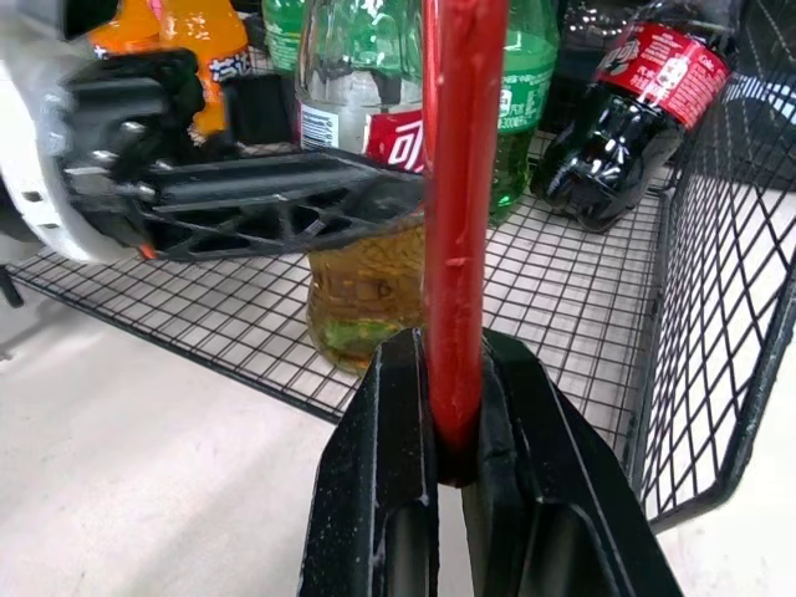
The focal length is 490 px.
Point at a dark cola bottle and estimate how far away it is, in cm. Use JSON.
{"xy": [628, 105], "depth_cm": 25.1}
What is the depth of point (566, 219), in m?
0.31
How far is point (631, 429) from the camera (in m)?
0.19
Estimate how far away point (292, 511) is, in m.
0.16
